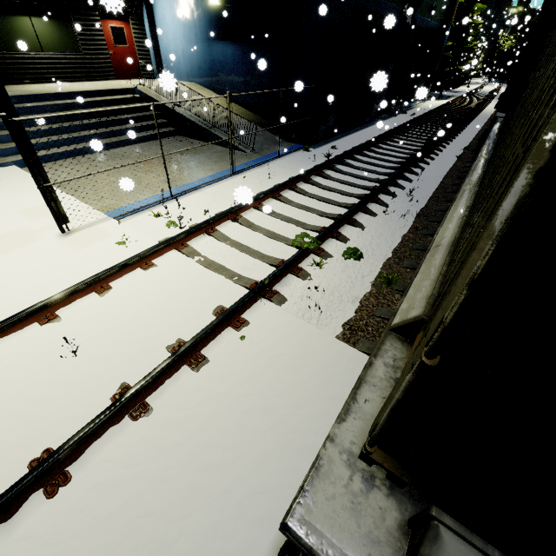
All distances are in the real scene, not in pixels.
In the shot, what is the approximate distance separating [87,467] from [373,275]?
184 inches

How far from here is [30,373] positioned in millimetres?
3168

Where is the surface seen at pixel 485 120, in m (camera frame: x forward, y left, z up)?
(18.64, -13.89, 10.57)

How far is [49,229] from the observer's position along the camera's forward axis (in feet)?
18.2

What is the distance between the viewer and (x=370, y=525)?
1.18 m

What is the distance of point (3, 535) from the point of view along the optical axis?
2150 mm

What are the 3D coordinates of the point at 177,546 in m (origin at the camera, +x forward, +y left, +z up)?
(2.14, 0.77, -2.07)

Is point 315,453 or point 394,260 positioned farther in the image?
point 394,260

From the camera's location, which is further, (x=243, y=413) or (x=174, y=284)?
(x=174, y=284)

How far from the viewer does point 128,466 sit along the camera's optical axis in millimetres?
2521

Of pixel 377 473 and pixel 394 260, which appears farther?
pixel 394 260

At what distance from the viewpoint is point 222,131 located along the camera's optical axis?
11203mm

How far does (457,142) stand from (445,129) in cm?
224

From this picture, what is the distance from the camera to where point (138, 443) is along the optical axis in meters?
2.67

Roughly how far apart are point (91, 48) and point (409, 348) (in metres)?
17.9

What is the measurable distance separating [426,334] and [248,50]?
1506cm

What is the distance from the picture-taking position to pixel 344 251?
5.38 metres

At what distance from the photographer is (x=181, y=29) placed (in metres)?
13.4

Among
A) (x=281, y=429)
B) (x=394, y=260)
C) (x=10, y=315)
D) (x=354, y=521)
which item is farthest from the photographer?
(x=394, y=260)

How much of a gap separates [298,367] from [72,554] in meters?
2.42

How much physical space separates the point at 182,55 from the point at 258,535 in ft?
60.6

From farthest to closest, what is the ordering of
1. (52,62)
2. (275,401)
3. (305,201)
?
1. (52,62)
2. (305,201)
3. (275,401)

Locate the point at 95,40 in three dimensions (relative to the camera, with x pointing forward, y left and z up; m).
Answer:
(12.57, 8.27, 10.74)
